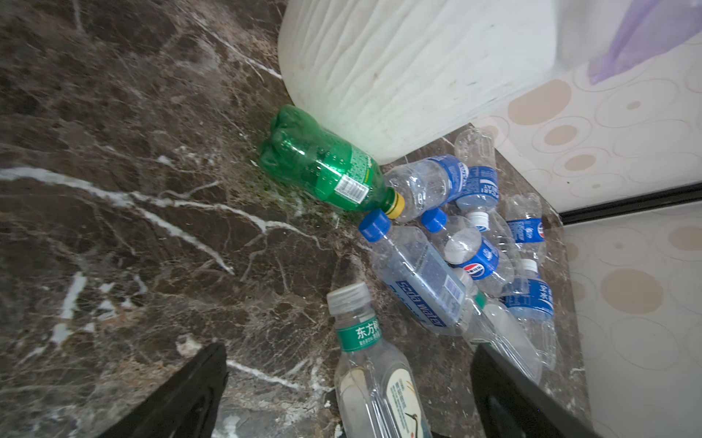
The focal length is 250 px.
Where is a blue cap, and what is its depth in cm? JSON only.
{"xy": [374, 227], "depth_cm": 25.0}
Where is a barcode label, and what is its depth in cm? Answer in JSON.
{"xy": [349, 187], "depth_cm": 22.8}
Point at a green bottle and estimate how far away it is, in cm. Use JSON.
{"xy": [308, 157], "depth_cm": 20.8}
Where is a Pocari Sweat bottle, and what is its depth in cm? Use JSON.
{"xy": [427, 181], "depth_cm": 28.2}
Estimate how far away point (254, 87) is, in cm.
25.4
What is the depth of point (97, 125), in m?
0.177
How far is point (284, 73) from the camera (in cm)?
26.6
